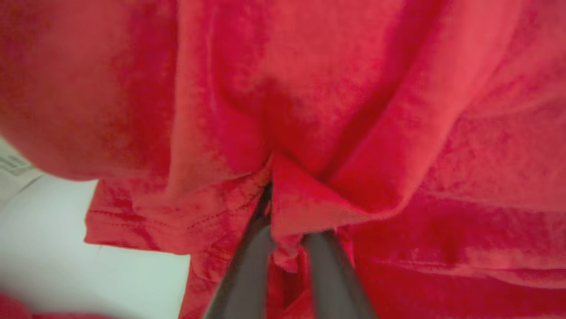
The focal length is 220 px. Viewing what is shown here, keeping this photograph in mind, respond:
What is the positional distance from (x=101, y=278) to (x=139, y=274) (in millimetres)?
19

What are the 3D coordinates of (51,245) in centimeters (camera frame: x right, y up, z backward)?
(-11.8, -3.9, -10.3)

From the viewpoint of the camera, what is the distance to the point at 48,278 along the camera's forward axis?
0.101 meters

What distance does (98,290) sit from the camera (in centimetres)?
10.9

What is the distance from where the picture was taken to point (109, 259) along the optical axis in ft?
0.365

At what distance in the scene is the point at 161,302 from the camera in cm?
11.9

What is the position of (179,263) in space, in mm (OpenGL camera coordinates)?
(-61, -55, -124)

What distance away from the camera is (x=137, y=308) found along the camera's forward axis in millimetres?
115

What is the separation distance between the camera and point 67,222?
0.106 m

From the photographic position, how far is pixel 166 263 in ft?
0.395

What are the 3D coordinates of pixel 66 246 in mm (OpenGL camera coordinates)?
(-112, -40, -105)

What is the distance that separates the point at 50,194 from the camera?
0.103 meters

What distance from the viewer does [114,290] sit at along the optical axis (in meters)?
0.111
